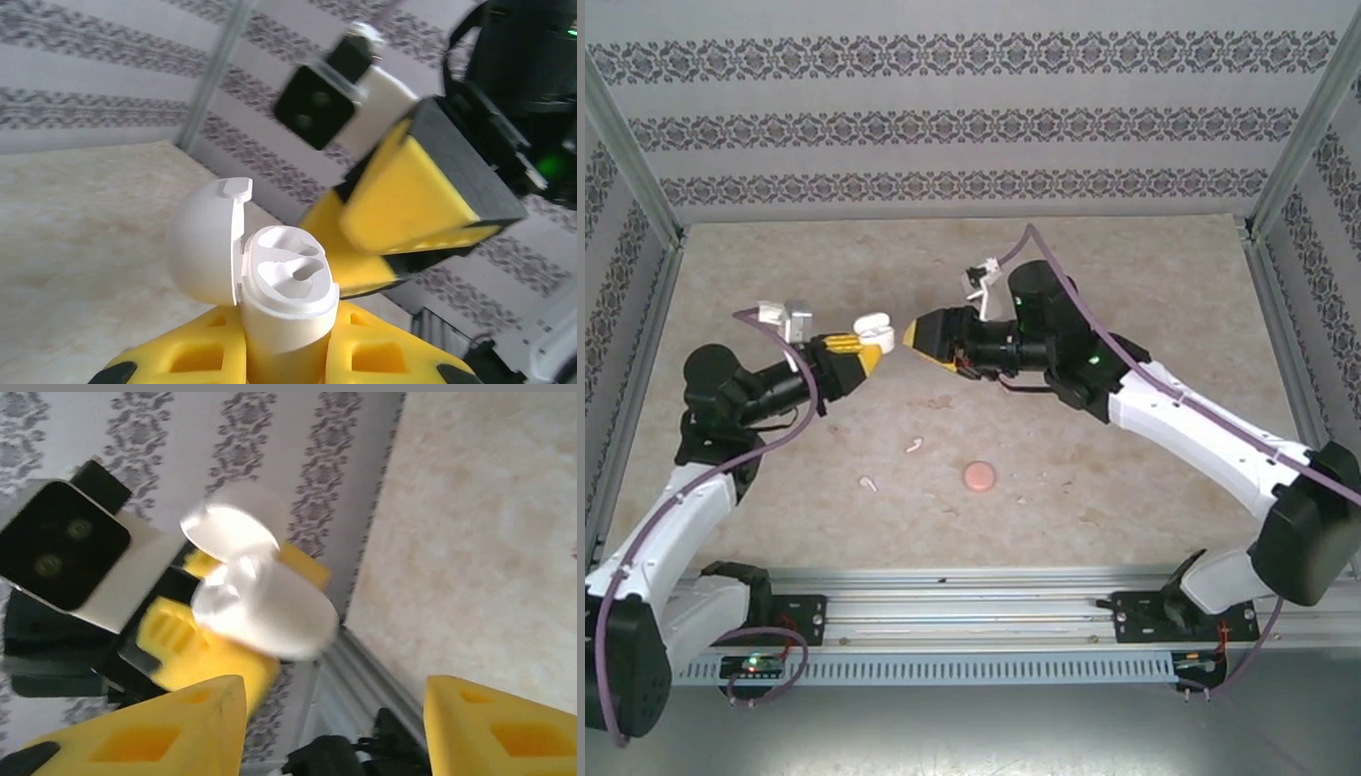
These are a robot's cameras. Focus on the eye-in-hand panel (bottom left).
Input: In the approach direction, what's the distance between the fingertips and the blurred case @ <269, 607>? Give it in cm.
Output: 2.2cm.
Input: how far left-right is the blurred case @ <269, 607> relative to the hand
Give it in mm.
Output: 17mm left.
